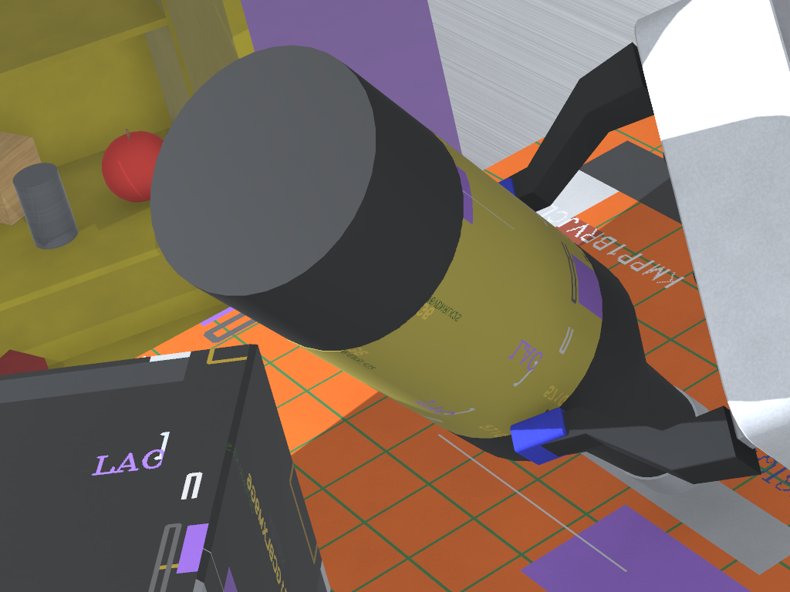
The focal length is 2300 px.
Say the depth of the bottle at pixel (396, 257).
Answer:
511mm.
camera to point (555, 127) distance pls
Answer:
609mm.
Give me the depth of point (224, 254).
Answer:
509mm.
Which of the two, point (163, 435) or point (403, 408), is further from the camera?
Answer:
Point (403, 408).
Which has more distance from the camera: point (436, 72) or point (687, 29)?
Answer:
Point (436, 72).
